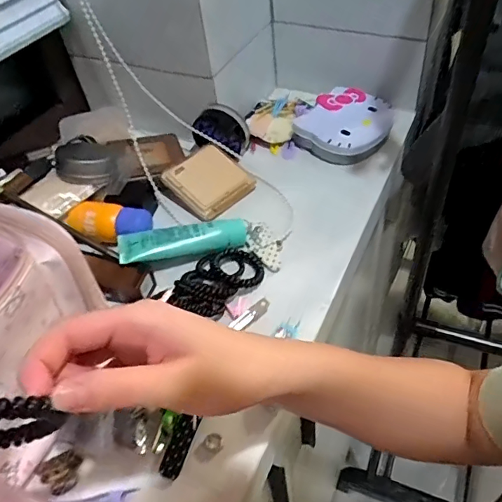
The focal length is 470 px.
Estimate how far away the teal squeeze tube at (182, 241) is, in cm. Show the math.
Edges: (117, 250), (248, 231)
Physical span ≈ 12.8 cm
Span in pixels = √((248 - 117)² + (250 - 231)²) = 132 px
Depth = focal length · physical span / span in pixels = 470 · 12.8 / 132 = 45.6 cm
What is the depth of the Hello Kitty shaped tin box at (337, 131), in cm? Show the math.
Edges: (292, 125), (392, 125)
Physical span ≈ 12.3 cm
Span in pixels = 392 - 292 = 100 px
Depth = focal length · physical span / span in pixels = 470 · 12.3 / 100 = 57.8 cm
